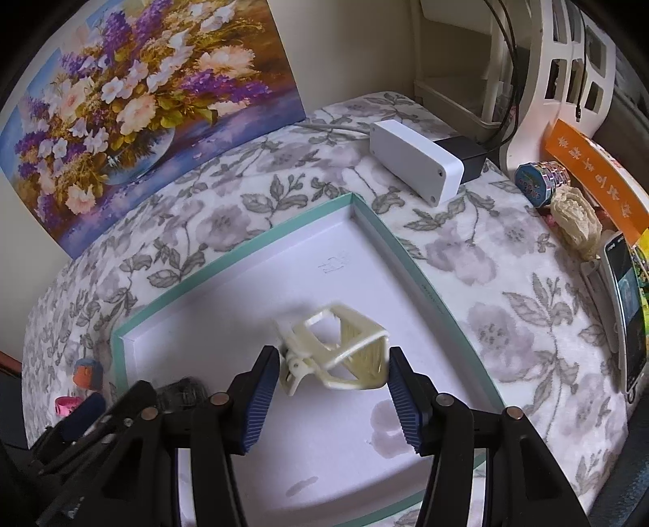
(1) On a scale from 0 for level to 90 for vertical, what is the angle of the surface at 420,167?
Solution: 83 degrees
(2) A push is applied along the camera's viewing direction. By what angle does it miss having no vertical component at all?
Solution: 58 degrees
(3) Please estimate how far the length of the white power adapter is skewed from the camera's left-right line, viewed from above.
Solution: 58 degrees
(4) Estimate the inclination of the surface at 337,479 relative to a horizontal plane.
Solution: 1 degree
